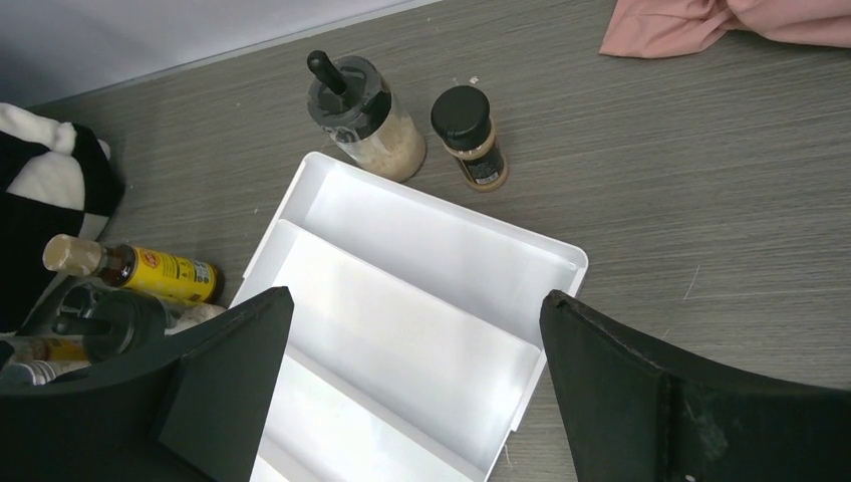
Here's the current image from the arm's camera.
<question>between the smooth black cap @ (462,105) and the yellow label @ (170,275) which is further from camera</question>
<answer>The yellow label</answer>
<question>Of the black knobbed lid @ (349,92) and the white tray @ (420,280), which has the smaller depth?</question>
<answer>The black knobbed lid</answer>
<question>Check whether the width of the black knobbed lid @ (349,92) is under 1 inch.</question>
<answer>No</answer>
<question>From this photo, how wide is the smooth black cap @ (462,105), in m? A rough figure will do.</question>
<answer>About 0.04 meters</answer>
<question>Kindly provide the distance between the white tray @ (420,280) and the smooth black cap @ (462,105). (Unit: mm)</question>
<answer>About 155 millimeters</answer>
